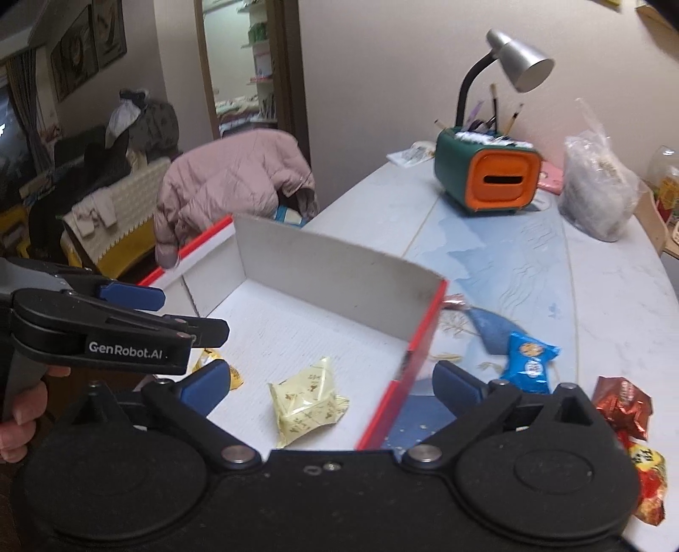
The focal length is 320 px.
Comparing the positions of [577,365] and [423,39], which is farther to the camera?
[423,39]

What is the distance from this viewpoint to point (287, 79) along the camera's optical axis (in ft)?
7.365

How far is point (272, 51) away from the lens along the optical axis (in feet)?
6.775

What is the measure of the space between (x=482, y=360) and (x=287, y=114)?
2738mm

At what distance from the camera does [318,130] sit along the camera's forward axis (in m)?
1.178

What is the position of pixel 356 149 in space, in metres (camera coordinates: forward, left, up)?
(1.149, -0.092, 0.545)

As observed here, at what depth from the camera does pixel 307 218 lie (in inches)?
45.60

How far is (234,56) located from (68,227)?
2772mm

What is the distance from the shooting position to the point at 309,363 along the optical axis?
34.4 centimetres

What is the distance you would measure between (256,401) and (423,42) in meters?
1.082

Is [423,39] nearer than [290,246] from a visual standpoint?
No

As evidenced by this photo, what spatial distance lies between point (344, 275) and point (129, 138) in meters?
1.818

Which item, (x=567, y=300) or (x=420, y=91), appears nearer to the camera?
(x=567, y=300)

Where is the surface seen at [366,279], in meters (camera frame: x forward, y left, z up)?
(0.335, -0.035, 0.010)

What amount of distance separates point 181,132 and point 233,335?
182.8 cm

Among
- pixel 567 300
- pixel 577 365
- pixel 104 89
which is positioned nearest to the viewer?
pixel 577 365

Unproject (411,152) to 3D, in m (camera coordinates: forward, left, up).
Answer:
(0.819, -0.222, 0.387)

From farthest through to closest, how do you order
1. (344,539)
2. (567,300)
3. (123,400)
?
(567,300) → (123,400) → (344,539)

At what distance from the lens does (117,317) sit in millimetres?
107

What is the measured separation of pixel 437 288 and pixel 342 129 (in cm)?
104.2

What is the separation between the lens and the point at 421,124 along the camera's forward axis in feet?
3.134

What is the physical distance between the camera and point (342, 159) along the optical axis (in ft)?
3.968

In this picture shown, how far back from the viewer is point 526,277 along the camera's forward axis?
16.96 inches
